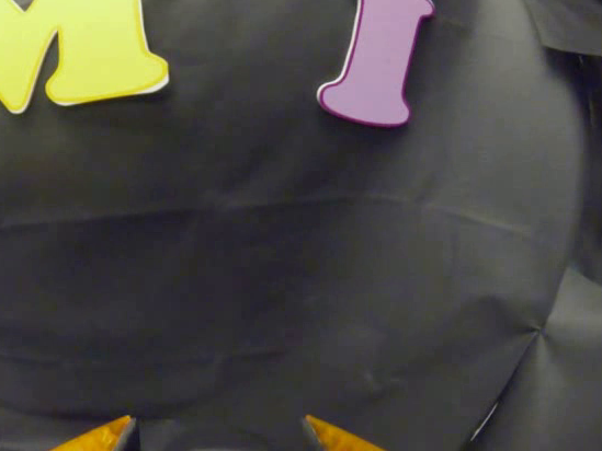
The camera sees pixel 421,148 at a depth of 43 cm.
The camera sees pixel 163,373 at a depth of 50 cm.
The camera sees pixel 318,48 at a depth of 37 cm.
